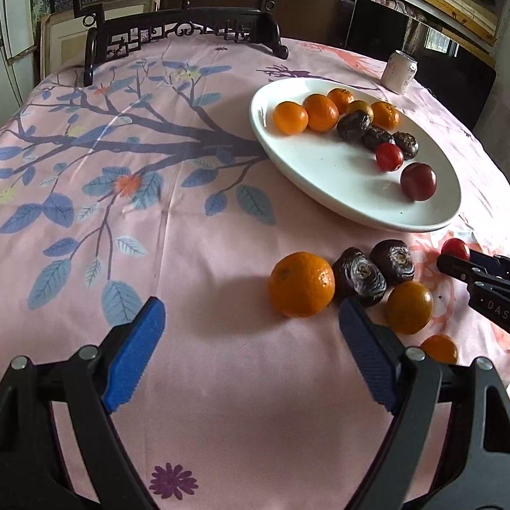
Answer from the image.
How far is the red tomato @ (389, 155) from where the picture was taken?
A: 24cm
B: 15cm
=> A
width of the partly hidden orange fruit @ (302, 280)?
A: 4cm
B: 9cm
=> A
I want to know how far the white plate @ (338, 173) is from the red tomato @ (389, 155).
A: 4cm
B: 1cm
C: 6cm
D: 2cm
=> C
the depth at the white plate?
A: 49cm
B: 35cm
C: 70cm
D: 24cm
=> D
